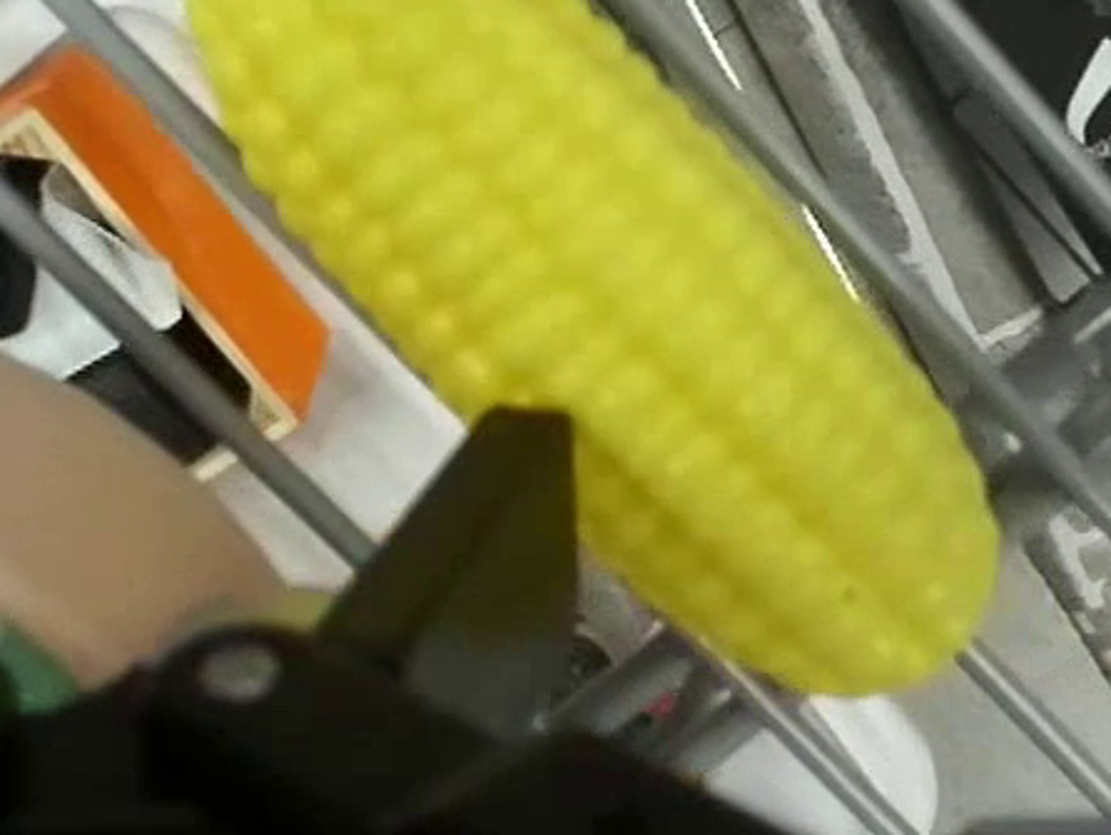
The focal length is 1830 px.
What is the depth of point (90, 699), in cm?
10.3
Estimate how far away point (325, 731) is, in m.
0.104
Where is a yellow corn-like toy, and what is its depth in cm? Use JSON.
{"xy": [589, 272], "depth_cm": 14.7}
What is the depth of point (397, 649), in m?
0.111
